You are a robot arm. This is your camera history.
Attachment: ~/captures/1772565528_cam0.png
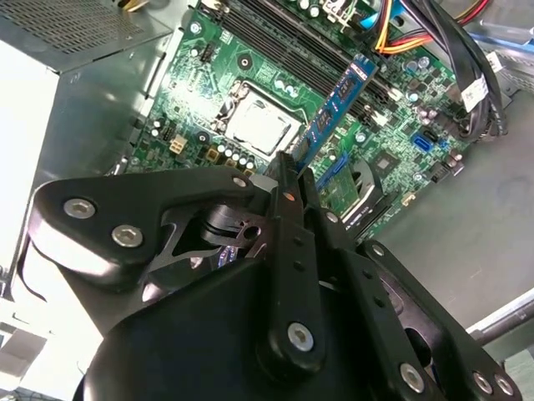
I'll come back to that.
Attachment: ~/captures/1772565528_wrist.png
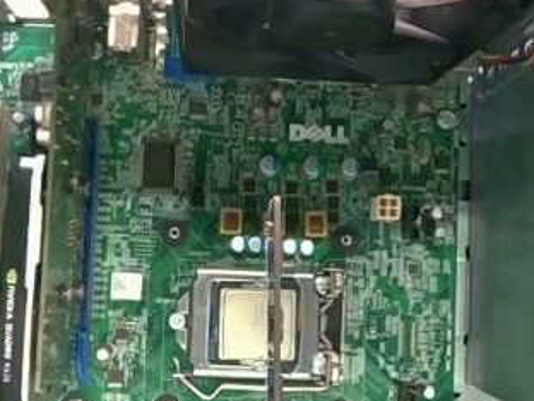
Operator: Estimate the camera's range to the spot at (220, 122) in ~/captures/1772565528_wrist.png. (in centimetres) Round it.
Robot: 30
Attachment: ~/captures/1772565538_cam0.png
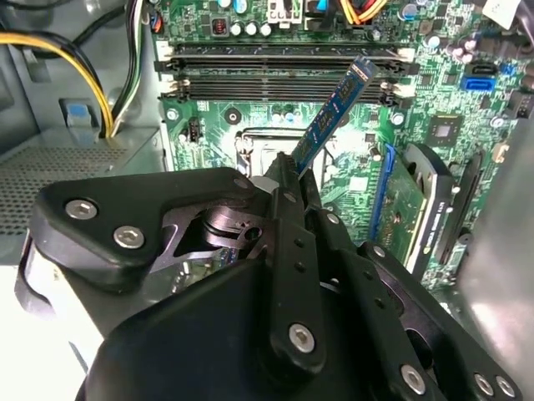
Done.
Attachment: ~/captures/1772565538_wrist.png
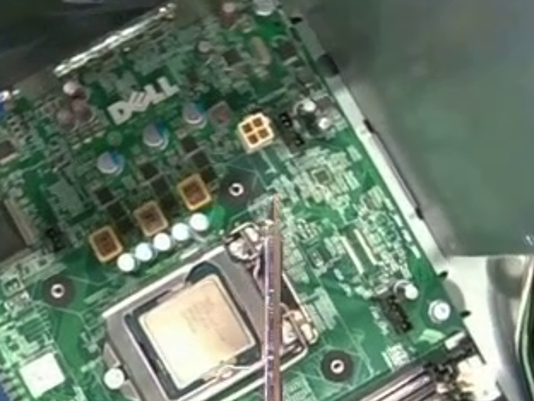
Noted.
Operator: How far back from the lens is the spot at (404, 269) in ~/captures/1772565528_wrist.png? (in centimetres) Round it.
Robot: 30
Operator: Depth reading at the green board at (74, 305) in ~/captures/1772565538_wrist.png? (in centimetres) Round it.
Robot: 24
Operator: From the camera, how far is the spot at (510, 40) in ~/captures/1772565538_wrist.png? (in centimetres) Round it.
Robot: 15
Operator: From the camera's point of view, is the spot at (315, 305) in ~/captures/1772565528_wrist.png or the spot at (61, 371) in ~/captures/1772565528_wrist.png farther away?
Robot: spot at (315, 305) in ~/captures/1772565528_wrist.png
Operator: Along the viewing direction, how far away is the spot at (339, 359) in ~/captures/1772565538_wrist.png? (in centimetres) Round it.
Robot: 25
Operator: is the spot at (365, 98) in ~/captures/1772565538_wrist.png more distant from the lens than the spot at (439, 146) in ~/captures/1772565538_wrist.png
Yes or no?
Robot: Yes
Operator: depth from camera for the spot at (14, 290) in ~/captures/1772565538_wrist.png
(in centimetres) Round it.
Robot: 24
